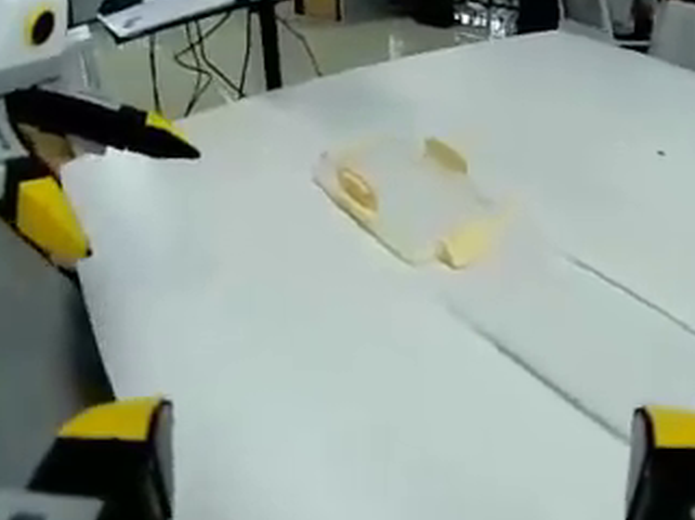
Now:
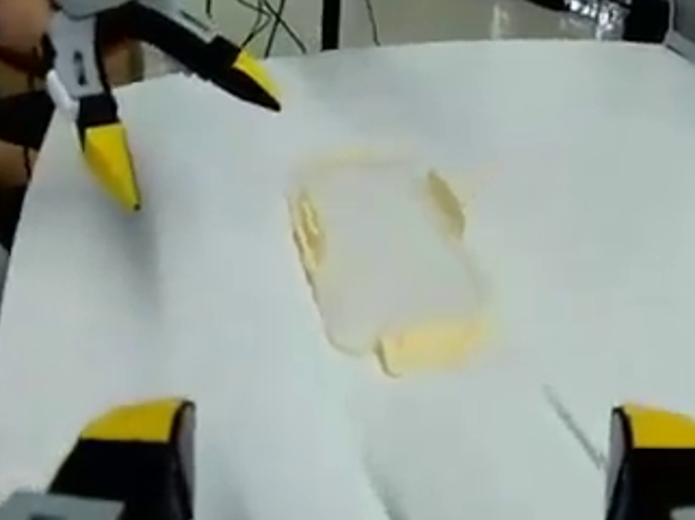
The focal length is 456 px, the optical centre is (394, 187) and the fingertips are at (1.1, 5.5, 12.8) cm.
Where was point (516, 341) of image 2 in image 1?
[534, 232]
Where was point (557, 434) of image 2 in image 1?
[589, 280]
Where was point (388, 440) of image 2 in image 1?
[472, 307]
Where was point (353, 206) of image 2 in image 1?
[384, 170]
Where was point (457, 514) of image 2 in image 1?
[547, 339]
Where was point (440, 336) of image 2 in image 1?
[480, 238]
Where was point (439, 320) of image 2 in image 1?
[475, 228]
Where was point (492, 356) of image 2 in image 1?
[522, 243]
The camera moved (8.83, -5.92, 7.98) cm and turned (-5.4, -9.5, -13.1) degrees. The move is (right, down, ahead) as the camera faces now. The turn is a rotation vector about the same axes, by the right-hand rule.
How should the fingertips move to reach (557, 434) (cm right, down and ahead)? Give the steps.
Match in image 1: (589, 280)
Lens distortion: too large to triangulate
Depth ~ 21.0 cm
Right of the camera ~ 8.8 cm
Down from the camera ~ 13.4 cm
From the fingertips = (right, down, depth) - fingertips = (8.8, 13.4, 21.0) - (1.1, 5.5, 12.8) = (7.7, 7.9, 8.2) cm
Is that point where the fingertips would close? no
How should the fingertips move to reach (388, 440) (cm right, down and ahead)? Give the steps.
Match in image 1: (472, 307)
Lens distortion: too large to triangulate
Depth ~ 20.3 cm
Right of the camera ~ -0.3 cm
Down from the camera ~ 12.7 cm
From the fingertips = (right, down, depth) - fingertips = (-0.3, 12.7, 20.3) - (1.1, 5.5, 12.8) = (-1.4, 7.2, 7.5) cm
Is that point where the fingertips would close? no
